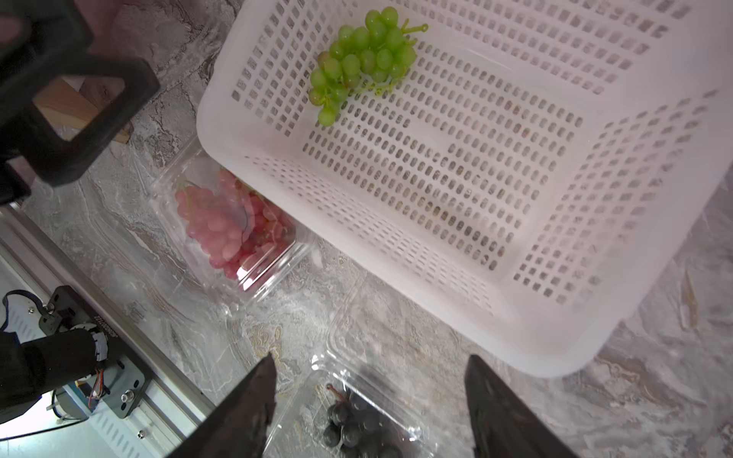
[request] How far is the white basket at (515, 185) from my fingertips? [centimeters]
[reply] ~25.3 centimeters
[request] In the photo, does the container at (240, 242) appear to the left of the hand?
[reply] yep
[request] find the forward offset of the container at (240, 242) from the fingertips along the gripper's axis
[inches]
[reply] ~6.8 inches
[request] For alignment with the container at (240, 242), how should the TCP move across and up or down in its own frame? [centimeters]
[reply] 13.6 centimeters to the left; 5.0 centimeters down
